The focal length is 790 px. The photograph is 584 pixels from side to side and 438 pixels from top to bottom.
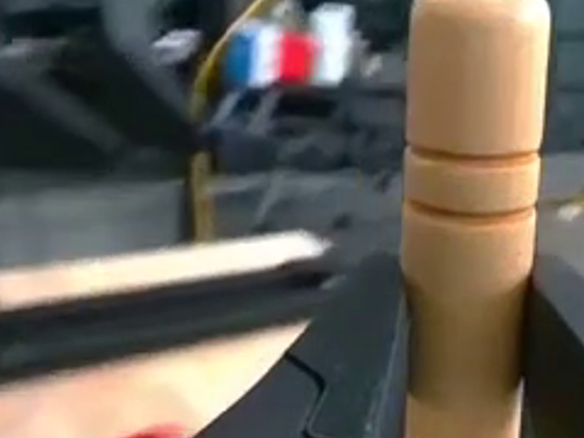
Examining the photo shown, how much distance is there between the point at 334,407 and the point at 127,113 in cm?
25.0

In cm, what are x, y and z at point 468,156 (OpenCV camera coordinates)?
(2.1, -0.7, 9.3)

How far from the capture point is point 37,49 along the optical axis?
304 mm

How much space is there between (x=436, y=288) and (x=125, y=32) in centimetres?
23.1

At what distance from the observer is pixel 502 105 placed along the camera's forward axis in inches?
3.58

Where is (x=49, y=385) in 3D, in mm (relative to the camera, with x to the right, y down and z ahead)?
(-148, 103, 527)

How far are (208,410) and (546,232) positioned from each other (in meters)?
3.440

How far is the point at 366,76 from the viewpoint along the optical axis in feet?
8.550

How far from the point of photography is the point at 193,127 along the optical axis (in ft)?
0.909

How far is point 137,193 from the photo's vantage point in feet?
12.713

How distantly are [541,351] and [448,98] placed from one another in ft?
0.101

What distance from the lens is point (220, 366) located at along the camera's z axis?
0.561 metres

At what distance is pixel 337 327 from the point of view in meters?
0.083

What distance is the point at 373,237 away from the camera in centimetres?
350.2

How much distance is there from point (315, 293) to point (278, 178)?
301.3cm

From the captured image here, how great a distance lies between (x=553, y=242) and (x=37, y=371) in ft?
10.997

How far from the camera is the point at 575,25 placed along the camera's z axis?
5.067 m

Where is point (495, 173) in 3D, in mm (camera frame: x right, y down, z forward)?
(25, -5, 93)
